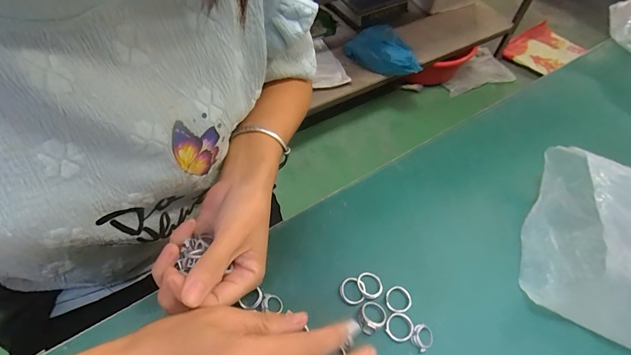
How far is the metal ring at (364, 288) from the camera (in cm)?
29.3
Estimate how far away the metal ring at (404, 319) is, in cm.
27.4
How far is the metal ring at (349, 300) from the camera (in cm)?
28.8
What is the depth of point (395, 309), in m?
0.285
